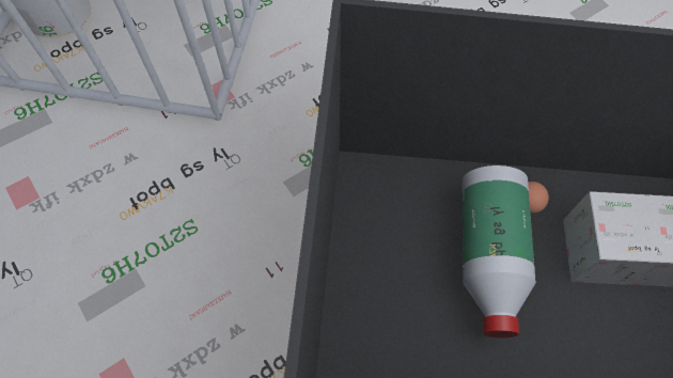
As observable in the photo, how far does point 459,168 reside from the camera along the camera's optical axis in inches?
23.26

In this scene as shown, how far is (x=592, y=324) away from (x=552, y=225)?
101 millimetres

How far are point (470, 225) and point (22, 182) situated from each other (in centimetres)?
43.6

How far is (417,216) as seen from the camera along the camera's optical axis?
1.862ft

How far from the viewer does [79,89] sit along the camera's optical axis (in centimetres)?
62.0

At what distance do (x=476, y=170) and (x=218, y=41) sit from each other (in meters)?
0.283

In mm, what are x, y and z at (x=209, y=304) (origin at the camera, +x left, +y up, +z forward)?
(113, -105, 534)

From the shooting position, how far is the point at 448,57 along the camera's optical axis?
1.457 feet

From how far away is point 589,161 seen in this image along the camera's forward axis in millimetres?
570

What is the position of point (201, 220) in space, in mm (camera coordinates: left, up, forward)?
(130, -30, 570)

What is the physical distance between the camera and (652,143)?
0.527m

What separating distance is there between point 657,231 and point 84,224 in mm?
531

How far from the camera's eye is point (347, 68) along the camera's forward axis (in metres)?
0.472

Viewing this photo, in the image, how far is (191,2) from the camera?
0.691 metres
